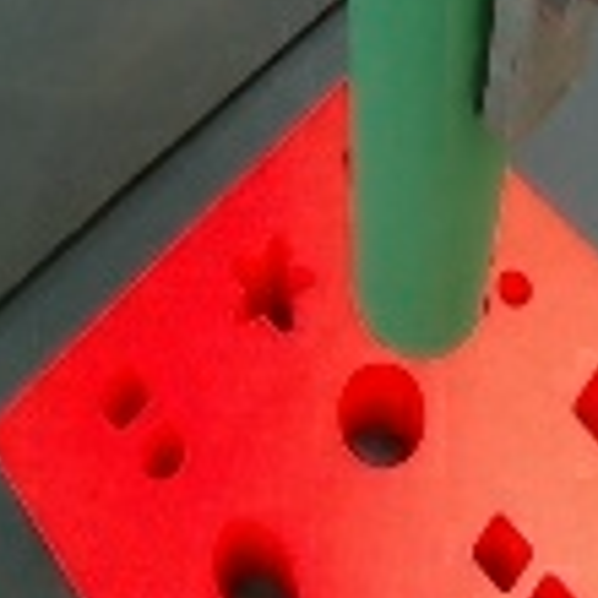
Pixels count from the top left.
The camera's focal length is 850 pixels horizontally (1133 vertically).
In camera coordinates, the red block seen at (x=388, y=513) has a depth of 13.2 inches.
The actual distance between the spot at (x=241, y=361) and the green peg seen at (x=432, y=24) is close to 9.6 inches.
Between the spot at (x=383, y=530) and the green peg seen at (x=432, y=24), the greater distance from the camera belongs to the spot at (x=383, y=530).
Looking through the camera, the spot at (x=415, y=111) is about 5.5 inches away.
